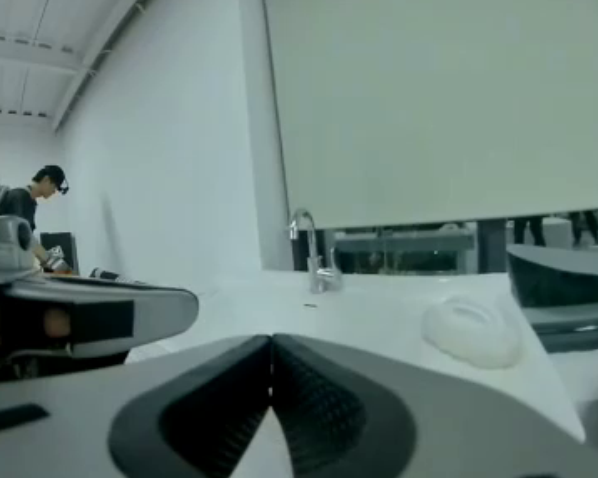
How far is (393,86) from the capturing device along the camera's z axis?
751 mm

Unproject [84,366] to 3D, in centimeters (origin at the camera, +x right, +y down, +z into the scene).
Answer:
(-11.2, 7.3, 10.3)

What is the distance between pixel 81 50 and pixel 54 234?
6.423 ft

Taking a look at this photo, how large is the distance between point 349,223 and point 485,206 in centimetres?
45.8

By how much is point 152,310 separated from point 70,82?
3.275 meters

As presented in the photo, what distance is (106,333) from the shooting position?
3.97 inches

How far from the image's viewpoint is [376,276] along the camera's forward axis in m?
0.740

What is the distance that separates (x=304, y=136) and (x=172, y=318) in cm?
93.8

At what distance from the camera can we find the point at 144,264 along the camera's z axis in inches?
55.34

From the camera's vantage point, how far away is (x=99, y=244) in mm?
1819

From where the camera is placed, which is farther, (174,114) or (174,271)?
(174,271)

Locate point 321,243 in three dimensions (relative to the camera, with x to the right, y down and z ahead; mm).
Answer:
(116, 23, 1297)

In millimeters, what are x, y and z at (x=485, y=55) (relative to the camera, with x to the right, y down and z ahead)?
(615, -557, 585)

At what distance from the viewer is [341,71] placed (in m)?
0.823

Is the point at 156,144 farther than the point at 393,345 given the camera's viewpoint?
Yes

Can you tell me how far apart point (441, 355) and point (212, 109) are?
1109 millimetres

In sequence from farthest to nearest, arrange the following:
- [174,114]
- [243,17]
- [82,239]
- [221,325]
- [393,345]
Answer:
[82,239] > [174,114] > [243,17] > [221,325] > [393,345]

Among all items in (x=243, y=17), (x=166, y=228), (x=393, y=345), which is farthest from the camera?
(x=166, y=228)

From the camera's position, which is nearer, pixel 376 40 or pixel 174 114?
pixel 376 40

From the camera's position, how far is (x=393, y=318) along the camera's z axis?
0.566 meters

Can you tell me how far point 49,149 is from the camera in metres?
2.244

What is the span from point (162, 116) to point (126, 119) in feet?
1.675

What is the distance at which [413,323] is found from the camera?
20.59 inches
